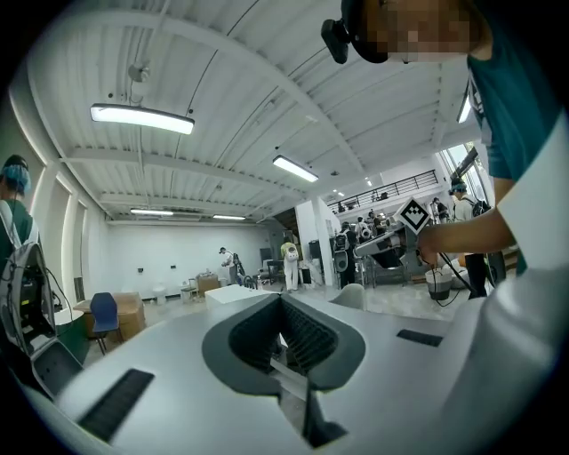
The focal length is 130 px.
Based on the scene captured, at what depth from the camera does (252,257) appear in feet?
19.605

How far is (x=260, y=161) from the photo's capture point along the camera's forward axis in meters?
2.542

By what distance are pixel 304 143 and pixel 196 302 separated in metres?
5.104

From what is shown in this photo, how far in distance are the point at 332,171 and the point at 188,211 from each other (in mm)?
4748

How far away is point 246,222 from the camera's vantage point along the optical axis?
5.817 metres

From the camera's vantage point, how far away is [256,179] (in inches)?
123.25

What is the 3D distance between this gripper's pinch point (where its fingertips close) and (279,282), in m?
5.498

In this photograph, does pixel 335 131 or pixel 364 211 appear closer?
pixel 335 131

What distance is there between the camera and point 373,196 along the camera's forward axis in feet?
21.973

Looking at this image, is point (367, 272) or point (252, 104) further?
point (367, 272)

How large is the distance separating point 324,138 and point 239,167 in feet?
5.775

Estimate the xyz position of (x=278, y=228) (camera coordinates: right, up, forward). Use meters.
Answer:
(-0.260, -0.103, 5.973)

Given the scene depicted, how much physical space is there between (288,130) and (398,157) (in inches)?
112.88

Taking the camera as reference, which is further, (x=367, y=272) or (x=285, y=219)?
(x=285, y=219)

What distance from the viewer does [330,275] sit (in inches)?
150.29

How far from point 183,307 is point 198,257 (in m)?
2.052

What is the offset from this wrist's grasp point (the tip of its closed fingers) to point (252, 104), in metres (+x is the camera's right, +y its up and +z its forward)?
(-0.403, 1.587, 1.199)

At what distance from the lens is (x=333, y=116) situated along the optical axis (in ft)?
5.364

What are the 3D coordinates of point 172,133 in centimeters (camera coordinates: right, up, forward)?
(-161.5, 134.8, 136.5)

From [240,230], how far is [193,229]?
197.1cm

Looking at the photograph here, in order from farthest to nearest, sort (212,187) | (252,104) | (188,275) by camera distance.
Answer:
(188,275)
(212,187)
(252,104)

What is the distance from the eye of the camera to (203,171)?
2197mm

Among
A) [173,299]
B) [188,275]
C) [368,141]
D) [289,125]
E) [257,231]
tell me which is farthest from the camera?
[257,231]

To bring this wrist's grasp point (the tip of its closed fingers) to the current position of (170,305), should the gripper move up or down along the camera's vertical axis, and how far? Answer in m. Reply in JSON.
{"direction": "down", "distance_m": 2.368}

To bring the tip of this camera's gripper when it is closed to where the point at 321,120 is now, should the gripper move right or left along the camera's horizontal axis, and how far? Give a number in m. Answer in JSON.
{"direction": "right", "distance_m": 0.496}

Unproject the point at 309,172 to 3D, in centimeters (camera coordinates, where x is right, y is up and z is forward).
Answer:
(51.6, 109.8, 259.6)

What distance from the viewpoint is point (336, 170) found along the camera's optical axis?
3.270 m
